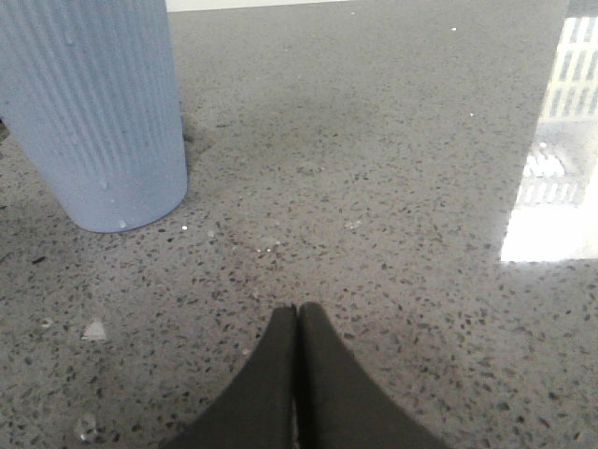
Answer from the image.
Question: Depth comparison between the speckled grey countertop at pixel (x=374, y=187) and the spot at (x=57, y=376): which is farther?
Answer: Looks like the speckled grey countertop at pixel (x=374, y=187).

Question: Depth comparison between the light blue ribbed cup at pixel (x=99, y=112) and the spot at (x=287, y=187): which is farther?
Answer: Looks like the spot at (x=287, y=187).

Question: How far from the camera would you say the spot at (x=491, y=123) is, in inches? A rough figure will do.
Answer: Around 10 inches.

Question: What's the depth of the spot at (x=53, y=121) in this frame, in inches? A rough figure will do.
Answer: It's about 6 inches away.

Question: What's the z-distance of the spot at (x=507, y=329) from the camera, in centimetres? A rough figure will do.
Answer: Roughly 15 centimetres.

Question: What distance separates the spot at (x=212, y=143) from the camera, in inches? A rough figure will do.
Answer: Depth: 10 inches.

